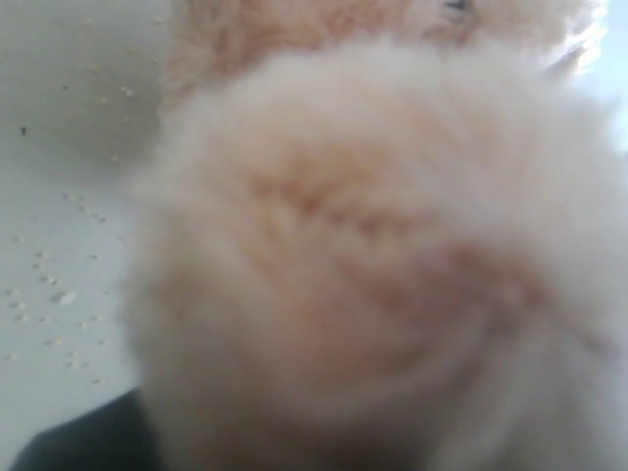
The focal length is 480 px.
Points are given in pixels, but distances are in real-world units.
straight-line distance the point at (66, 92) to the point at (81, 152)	1.9cm
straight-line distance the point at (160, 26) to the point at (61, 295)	10.4cm
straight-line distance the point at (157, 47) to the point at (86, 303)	9.7cm
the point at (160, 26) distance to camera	18.5cm
